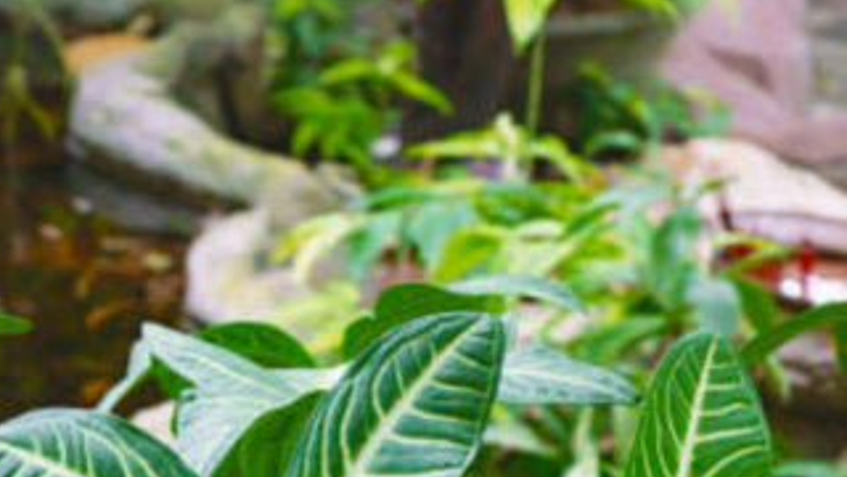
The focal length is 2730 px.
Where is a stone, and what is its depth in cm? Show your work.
Position in the image: (173, 131)
Edge pixels: (88, 62), (332, 205)
Size in pixels = √((332 − 88)² + (205 − 62)²) = 283 px
Physical size ≈ 44.2 cm
Distance from the camera = focal length × physical size / size in pixels = 2730 × 44.2 / 283 = 426.4 cm
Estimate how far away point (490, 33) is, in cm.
388.7
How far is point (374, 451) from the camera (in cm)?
106.5
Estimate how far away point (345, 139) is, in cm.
437.3
